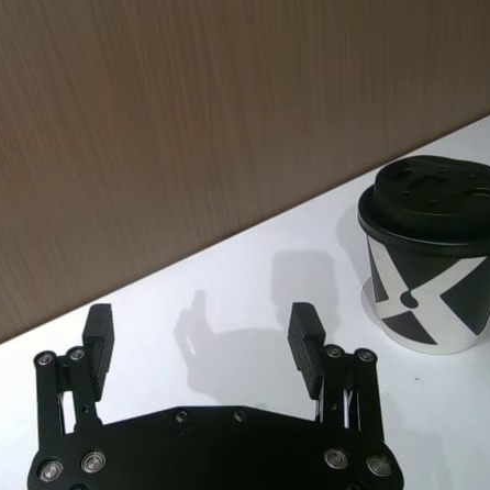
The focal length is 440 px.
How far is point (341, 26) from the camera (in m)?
0.412
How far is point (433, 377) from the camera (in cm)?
26.1
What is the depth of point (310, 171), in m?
0.467
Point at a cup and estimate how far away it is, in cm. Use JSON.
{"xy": [438, 259], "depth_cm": 22.2}
